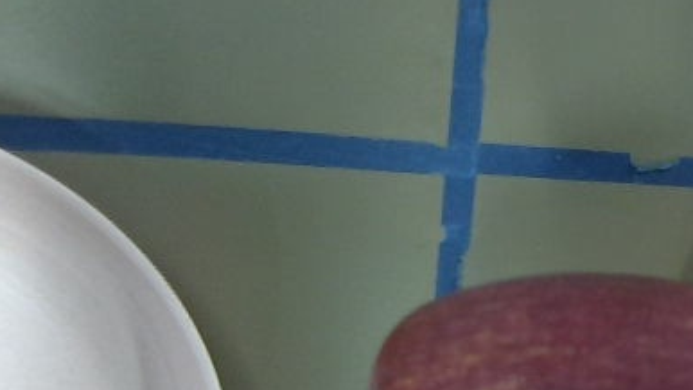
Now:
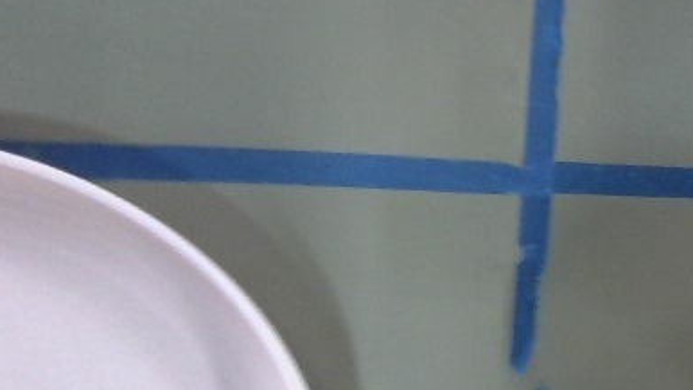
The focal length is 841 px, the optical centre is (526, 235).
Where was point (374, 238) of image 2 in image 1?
[298, 213]
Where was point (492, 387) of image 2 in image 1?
hidden
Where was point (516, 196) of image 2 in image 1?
[440, 177]
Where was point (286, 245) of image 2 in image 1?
[211, 218]
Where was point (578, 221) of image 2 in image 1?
[505, 203]
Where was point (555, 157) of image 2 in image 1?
[481, 138]
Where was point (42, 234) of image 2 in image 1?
out of view
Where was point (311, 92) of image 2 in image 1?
[234, 69]
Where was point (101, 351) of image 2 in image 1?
[30, 315]
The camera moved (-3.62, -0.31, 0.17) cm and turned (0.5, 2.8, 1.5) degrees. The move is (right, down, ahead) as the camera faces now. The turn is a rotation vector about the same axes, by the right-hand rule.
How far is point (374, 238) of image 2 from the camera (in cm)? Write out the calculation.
Same point in image 1: (298, 213)
Lens distortion: small
With the camera's turn undone = (298, 213) rotated by (-0.5, -2.8, -1.5) degrees = (253, 227)
Disparity in x = 253 - 374 = -121 px
Pixels from centre = 253 - 526 = -273 px
Depth = (focal length * move right - pixels from centre * move ahead) / disparity = (841 * (-3.62) - (-273) * 0.17) / (-121) = (-3044.42 - (-46.41)) / (-121) = -2998.01 / (-121) = 24.8 cm
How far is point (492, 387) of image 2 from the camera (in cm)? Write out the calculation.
Same point in image 1: hidden, so can't triangulate
Depth by eye ~ 26.7 cm
